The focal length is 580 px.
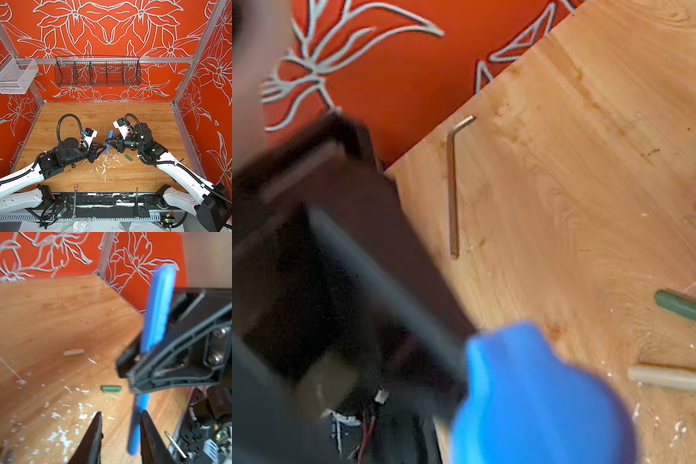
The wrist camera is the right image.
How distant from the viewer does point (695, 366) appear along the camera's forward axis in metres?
0.37

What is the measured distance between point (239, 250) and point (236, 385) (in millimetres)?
31

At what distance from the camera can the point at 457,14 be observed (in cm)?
69.5

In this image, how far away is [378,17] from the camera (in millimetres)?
676

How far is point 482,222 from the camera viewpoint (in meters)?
0.57

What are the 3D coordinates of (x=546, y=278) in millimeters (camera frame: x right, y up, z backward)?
(71, -32, -487)

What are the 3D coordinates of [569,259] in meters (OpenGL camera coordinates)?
(0.089, -0.018, -0.482)

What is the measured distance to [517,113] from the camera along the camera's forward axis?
634 millimetres

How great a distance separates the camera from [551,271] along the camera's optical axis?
19.16 inches

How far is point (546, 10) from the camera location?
0.72 meters

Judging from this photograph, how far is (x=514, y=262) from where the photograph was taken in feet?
1.71

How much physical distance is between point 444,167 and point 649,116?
25.1 cm

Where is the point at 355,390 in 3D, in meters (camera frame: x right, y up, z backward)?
(-0.031, -0.042, -0.190)

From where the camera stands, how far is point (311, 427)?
0.13 metres

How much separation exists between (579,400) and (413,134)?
28.89 inches

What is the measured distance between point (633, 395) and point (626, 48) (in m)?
0.34
